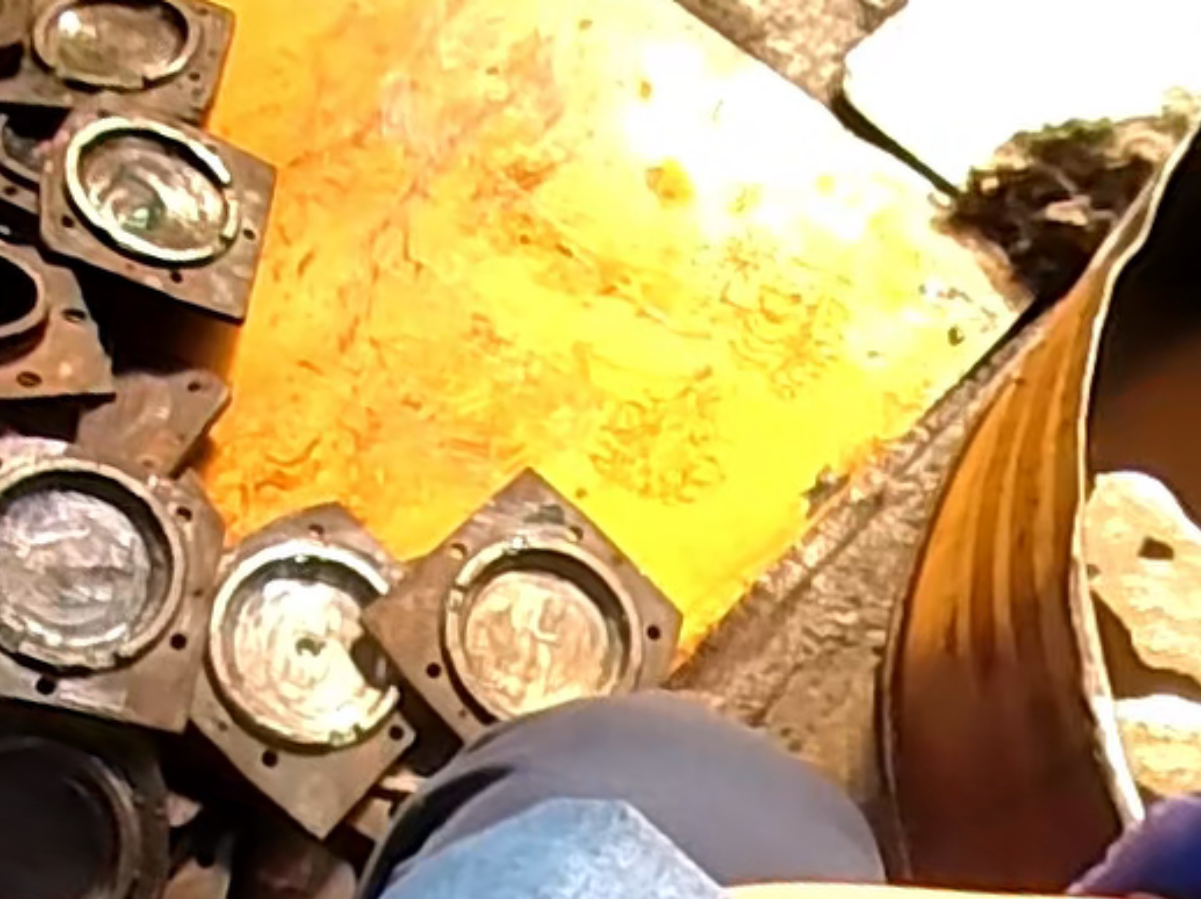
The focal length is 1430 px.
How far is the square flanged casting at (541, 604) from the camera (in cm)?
90.0
